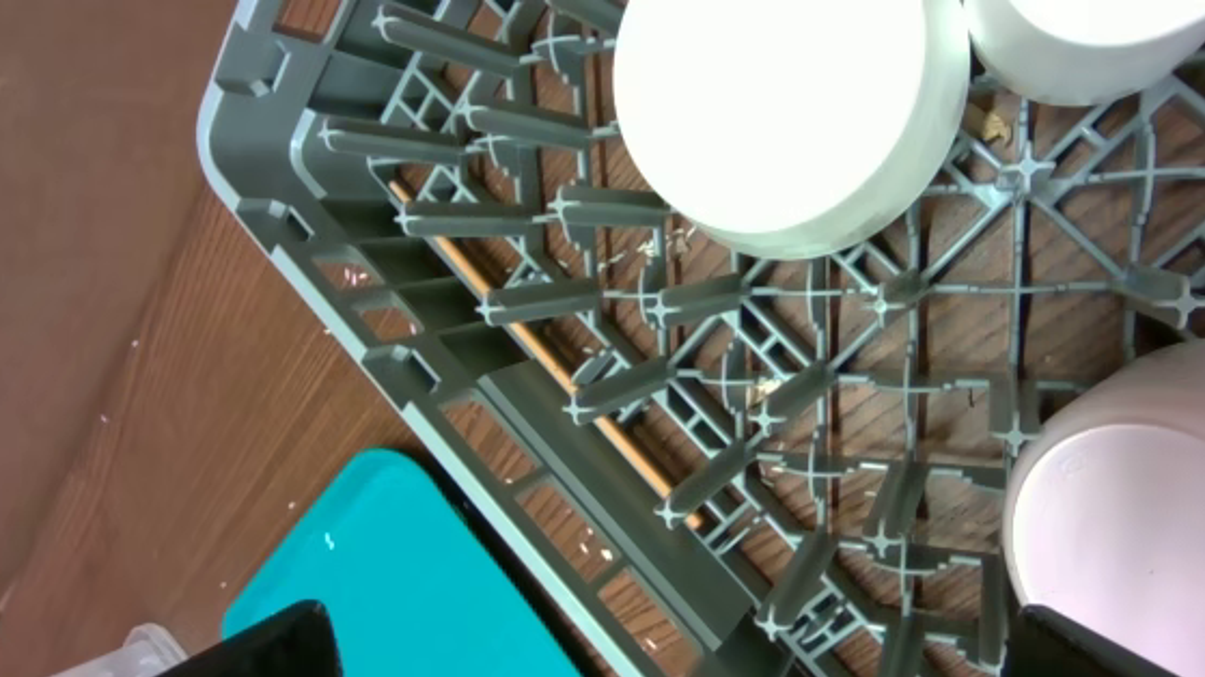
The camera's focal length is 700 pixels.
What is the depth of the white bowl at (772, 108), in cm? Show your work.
Actual size ~ 10.7 cm
Opposite edges: (621, 130), (958, 130)
Apparent size = 958 - 621 = 337 px
Distance from the camera = focal length * actual size / apparent size = 700 * 10.7 / 337 = 22.2 cm
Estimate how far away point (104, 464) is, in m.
0.60
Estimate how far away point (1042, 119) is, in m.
0.25
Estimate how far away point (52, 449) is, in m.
0.60
